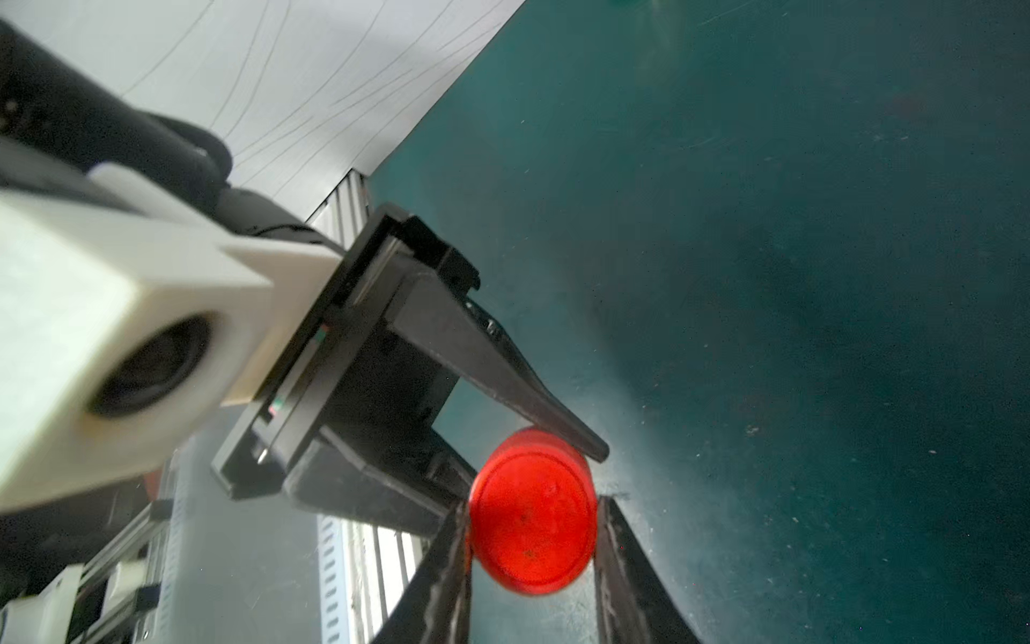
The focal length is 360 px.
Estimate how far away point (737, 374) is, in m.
0.22
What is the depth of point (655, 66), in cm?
31.6
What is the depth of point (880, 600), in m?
0.16
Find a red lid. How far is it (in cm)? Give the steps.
Position in the image: (534, 499)
Opposite edges: (470, 511), (596, 511)
Size in pixels = 596 - 470 = 126 px
Physical size ≈ 3.0 cm
Depth = focal length × physical size / size in pixels = 360 × 3.0 / 126 = 8.6 cm
